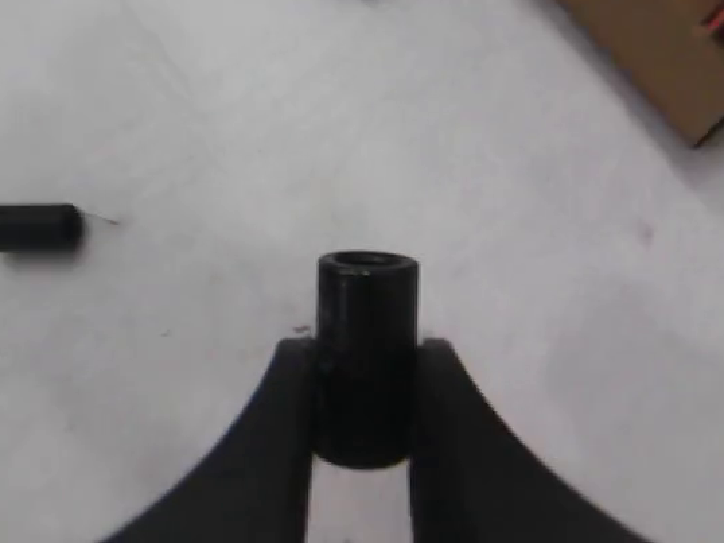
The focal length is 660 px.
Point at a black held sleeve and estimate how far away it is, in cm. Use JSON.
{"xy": [366, 302], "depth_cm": 10.6}
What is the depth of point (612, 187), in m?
0.259
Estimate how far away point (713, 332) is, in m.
0.244
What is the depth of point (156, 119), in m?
0.288
